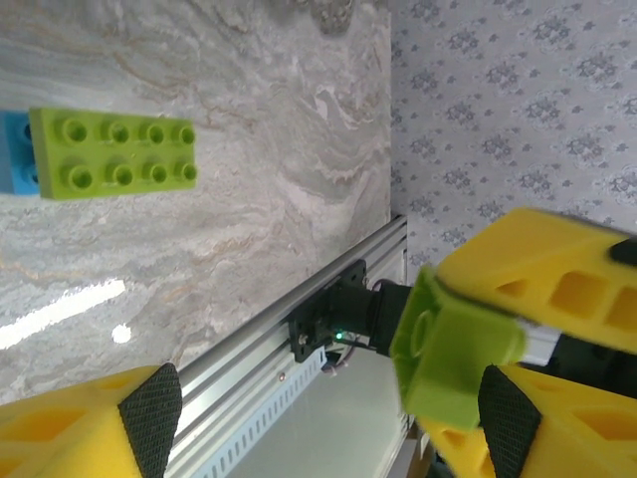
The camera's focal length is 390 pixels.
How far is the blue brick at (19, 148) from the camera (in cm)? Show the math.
True size ~ 3.1 cm
Opposite edges: (19, 112), (19, 194)
Apparent size = 194 - 112 = 82 px
Depth = focal length * true size / apparent size = 390 * 3.1 / 82 = 14.7 cm
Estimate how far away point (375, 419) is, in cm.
78.7
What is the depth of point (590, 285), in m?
0.093
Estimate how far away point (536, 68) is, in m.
0.610
